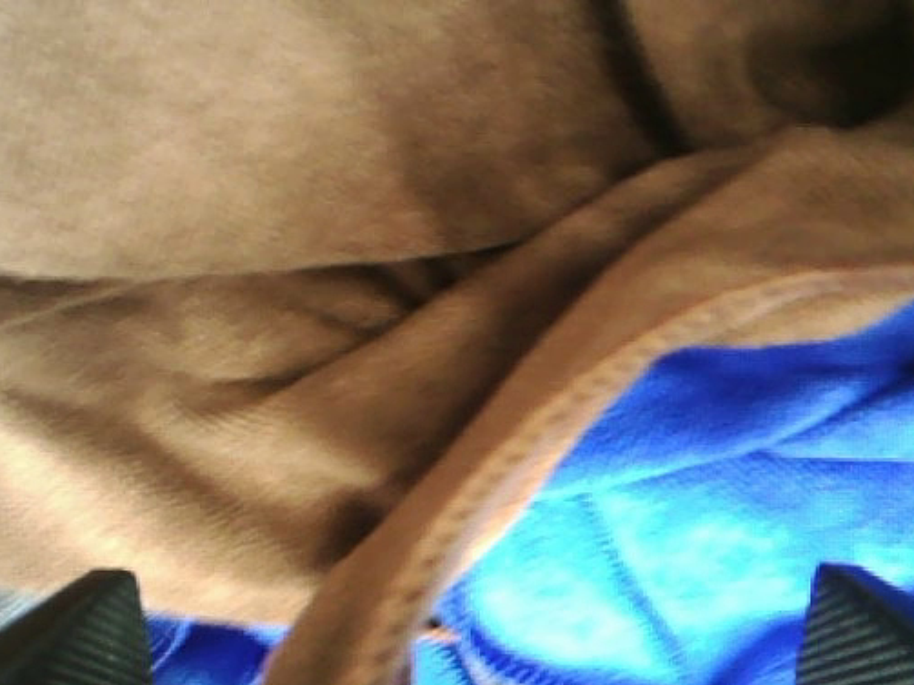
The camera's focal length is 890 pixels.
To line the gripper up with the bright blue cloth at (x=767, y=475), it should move 2.0 in right and 0.3 in up.
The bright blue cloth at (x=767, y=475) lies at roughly 6.0 in from the camera.
